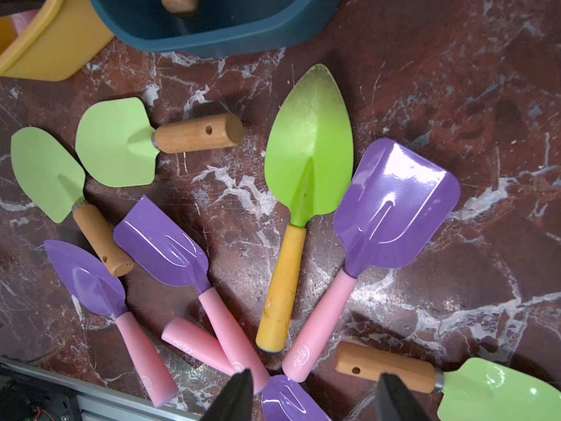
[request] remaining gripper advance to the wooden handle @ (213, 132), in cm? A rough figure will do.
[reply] 15 centimetres.
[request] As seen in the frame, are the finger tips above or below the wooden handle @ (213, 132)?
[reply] Below.
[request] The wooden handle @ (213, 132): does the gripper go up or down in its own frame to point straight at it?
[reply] Up.
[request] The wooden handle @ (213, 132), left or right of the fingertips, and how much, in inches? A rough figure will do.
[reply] Left 3 inches.
